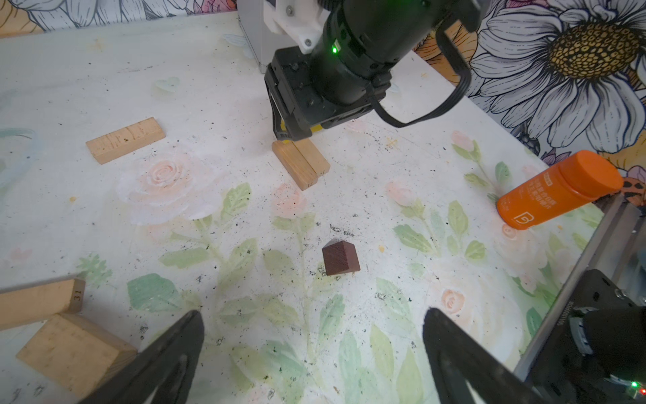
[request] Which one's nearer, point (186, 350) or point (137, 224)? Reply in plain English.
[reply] Point (186, 350) is the nearer one.
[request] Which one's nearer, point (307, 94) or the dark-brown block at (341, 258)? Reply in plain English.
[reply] Point (307, 94) is the nearer one.
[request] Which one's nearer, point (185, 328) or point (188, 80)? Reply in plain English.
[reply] Point (185, 328) is the nearer one.
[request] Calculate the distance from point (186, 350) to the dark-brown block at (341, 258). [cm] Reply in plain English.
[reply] Looks like 18.1 cm.
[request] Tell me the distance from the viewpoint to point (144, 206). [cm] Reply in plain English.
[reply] 25.3 cm.
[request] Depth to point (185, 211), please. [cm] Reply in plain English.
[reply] Around 25.8 cm.
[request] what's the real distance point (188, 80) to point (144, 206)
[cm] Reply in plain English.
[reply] Best guess: 20.8 cm.
